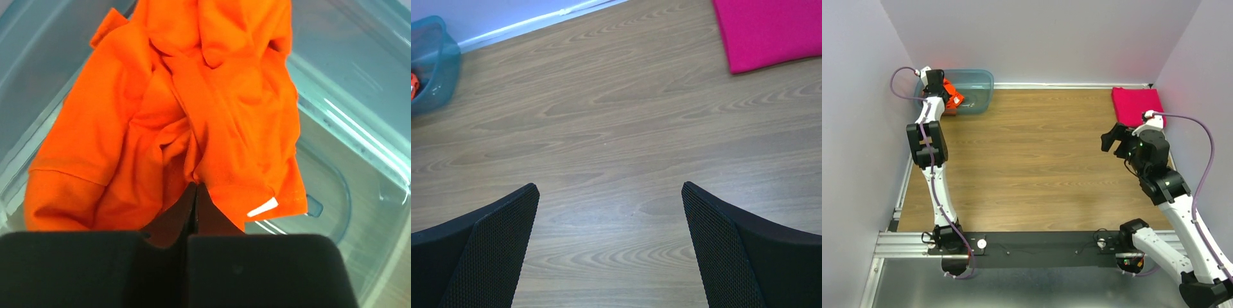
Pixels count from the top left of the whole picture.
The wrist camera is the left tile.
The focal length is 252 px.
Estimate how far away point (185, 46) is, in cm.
15.1
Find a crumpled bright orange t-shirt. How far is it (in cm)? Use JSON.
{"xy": [193, 109], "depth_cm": 13.6}
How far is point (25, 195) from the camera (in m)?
0.120
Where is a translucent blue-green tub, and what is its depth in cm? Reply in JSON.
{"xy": [359, 95], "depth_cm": 21.3}
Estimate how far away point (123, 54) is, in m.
0.136
